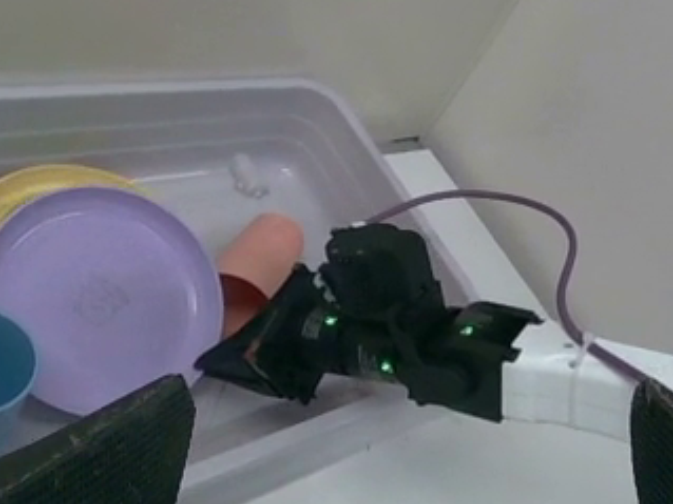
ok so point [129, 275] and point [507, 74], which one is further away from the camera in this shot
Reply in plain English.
When point [129, 275] and point [507, 74] are compared by camera distance, the farther is point [507, 74].
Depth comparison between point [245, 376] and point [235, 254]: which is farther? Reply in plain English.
Between point [245, 376] and point [235, 254], the object deeper in the scene is point [235, 254].
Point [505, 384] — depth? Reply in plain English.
The image puts point [505, 384] at a depth of 548 millimetres.
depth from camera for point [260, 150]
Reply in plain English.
From where the picture was taken, point [260, 150] is about 984 millimetres away.
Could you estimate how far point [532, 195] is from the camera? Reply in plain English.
Measured from the camera, point [532, 195] is 1072 millimetres away.
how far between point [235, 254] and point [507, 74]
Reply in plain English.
The distance from point [235, 254] to point [507, 74] is 478 millimetres.
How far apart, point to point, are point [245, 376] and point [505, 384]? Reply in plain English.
The distance separating point [245, 376] and point [505, 384] is roughly 237 millimetres.
